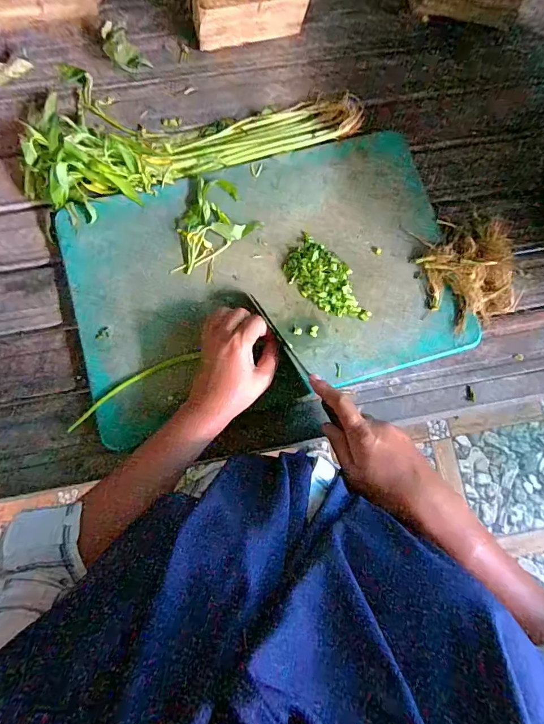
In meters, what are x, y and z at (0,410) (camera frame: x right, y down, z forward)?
(-0.310, 0.056, 0.480)

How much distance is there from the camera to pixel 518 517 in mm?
1388

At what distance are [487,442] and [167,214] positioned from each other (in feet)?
4.316

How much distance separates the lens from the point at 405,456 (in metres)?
0.380

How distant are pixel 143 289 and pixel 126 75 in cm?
30.9

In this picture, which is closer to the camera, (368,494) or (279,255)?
(368,494)

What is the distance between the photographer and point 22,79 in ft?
1.806

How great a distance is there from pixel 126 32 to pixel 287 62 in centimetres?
21.7

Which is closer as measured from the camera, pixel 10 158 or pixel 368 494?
pixel 368 494

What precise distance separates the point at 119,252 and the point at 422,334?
368 mm

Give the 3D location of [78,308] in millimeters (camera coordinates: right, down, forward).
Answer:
(-221, -62, 478)

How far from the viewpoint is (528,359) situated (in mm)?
502

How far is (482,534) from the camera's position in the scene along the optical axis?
361 millimetres

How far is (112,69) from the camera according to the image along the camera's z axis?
56.1cm

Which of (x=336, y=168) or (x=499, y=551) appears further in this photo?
(x=336, y=168)

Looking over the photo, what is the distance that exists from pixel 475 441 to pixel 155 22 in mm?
1394

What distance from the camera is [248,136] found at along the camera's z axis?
536 millimetres

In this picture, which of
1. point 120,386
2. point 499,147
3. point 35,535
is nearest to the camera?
point 35,535

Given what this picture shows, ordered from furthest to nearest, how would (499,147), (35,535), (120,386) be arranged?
(499,147) > (120,386) > (35,535)

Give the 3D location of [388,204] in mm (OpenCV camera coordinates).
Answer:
(145, -197, 522)

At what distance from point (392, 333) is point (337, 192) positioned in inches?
7.49

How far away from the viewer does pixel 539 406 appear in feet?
4.617

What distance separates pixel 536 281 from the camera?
1.708 feet
